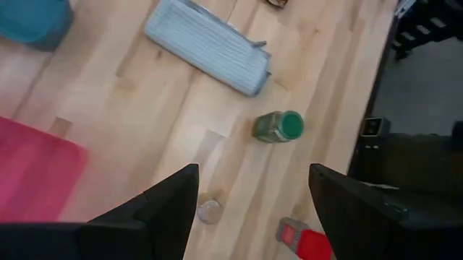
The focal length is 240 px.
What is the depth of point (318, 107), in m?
0.495
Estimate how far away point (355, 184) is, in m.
0.081
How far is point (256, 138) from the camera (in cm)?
43.6
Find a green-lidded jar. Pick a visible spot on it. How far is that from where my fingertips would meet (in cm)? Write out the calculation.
Where the fingertips would meet: at (255, 173), depth ≈ 11.0 cm
Green-lidded jar: at (278, 126), depth ≈ 35.0 cm
Forward = object depth - fingertip depth = 35.0 - 11.0 = 24.0 cm
Right of the fingertips ≈ 5.7 cm
Down from the fingertips ≈ -2.8 cm
Distance = √(forward² + right² + down²) = √(24.0² + 5.7² + (-2.8)²) = 24.8 cm
